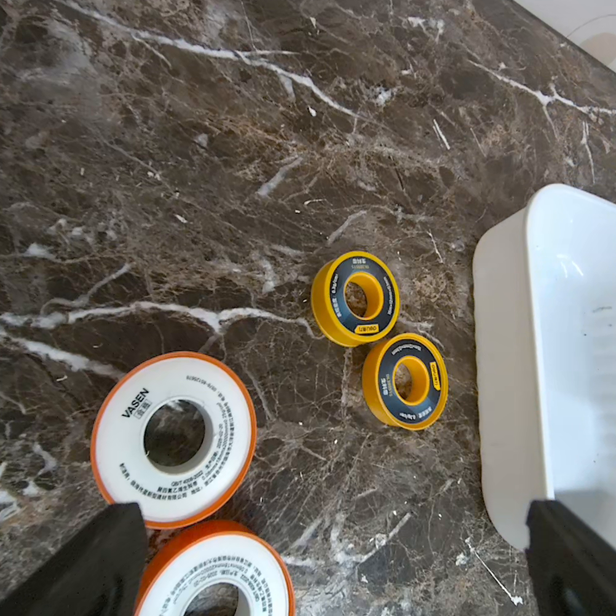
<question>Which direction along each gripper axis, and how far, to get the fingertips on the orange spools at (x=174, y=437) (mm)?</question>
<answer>Go 82 mm to the left, 74 mm down and 96 mm forward.</answer>
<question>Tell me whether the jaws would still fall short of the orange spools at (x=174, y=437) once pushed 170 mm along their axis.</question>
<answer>No.</answer>
